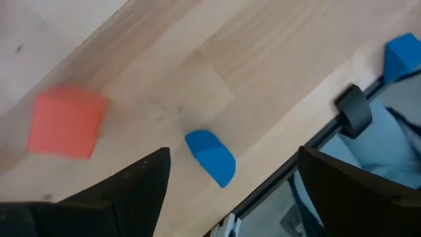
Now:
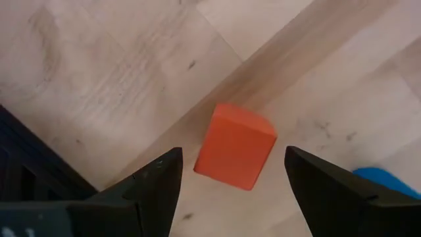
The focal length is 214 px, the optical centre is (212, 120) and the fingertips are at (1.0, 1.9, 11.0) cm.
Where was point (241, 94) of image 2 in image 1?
[78, 78]
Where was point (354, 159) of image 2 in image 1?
[186, 125]
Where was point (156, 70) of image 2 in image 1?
out of view
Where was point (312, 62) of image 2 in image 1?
[136, 51]
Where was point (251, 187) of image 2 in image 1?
[89, 155]
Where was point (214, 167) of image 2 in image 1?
[47, 143]
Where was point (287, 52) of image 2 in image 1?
[112, 43]
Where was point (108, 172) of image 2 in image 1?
out of view
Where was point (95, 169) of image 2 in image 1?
out of view
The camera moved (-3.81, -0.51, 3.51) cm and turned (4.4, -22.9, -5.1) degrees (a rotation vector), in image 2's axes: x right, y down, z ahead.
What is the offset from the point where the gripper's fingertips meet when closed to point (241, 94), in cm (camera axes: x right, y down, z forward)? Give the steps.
In image 1: (78, 78)
Lens distortion: small
With the camera's turn undone = (78, 78) rotated by (-4.4, 22.9, 5.1) degrees = (181, 93)
Disparity in x = 181 - 241 = -60 px
Pixels from centre = 181 - 212 = -31 px
Depth = (focal length · move right - pixels from centre · move ahead) / disparity = (214 · (-3.81) - (-31) · 3.51) / (-60) = (-815.34 - (-108.81)) / (-60) = -706.53 / (-60) = 11.8 cm
Right of the camera = (x - centre x) · depth / focal length = (241 - 212) · 11.8 / 214 = 1.6 cm
Down from the camera = (y - centre y) · depth / focal length = (94 - 120) · 11.8 / 214 = -1.4 cm
From the fingertips = (right, down, depth) - fingertips = (1.6, -1.4, 11.8) - (1.0, 1.9, 11.0) = (0.6, -3.3, 0.8) cm
Between the fingers? no
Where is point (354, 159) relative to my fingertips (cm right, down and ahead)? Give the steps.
In image 1: (186, 125)
Lens distortion: small
With the camera's turn undone = (186, 125) rotated by (-4.4, 22.9, 5.1) degrees = (272, 144)
Disparity in x = 272 - 354 = -82 px
Pixels from centre = 272 - 212 = 60 px
Depth = (focal length · move right - pixels from centre · move ahead) / disparity = (214 · (-3.81) - 60 · 3.51) / (-82) = (-815.34 - 210.6) / (-82) = -1025.94 / (-82) = 12.5 cm
Right of the camera = (x - centre x) · depth / focal length = (354 - 212) · 12.5 / 214 = 8.3 cm
Down from the camera = (y - centre y) · depth / focal length = (159 - 120) · 12.5 / 214 = 2.3 cm
From the fingertips = (right, down, depth) - fingertips = (8.3, 2.3, 12.5) - (1.0, 1.9, 11.0) = (7.3, 0.4, 1.5) cm
Between the fingers? no
